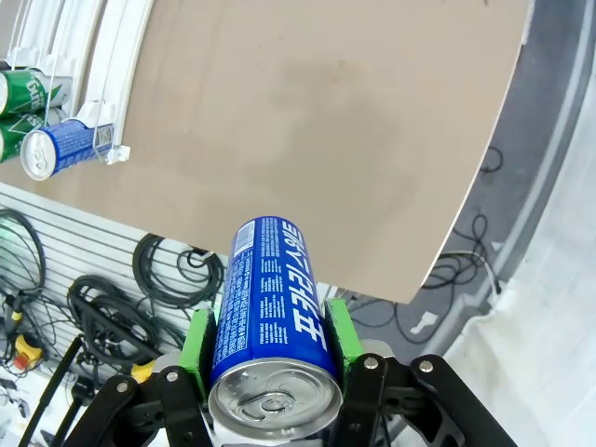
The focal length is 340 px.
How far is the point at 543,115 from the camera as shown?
1.266m

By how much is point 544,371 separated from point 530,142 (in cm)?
104.1

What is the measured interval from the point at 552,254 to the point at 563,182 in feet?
1.246

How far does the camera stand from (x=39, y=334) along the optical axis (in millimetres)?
694

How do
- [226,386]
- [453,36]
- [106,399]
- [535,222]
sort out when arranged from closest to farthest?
[106,399]
[226,386]
[453,36]
[535,222]

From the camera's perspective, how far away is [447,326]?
1716mm

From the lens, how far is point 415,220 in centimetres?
45.3

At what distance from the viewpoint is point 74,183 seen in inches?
16.34

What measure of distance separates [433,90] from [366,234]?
0.702 feet

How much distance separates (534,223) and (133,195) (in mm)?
1732

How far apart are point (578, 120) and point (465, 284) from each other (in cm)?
109.4

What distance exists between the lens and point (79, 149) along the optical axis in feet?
0.996

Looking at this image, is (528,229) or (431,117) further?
(528,229)

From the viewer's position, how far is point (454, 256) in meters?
1.550

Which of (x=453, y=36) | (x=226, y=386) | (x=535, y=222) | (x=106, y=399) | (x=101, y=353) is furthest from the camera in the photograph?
(x=535, y=222)

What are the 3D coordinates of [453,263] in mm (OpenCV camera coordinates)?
(775, 158, 1566)

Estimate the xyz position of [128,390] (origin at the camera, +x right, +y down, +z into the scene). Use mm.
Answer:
(-51, 48, 84)

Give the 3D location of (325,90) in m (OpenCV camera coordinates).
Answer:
(0.032, -0.170, 0.383)

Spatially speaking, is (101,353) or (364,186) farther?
(101,353)

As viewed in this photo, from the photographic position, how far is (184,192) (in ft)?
1.403

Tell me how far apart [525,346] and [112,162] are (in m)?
1.580

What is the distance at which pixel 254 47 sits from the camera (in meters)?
0.359

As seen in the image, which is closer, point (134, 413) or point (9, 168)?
point (134, 413)
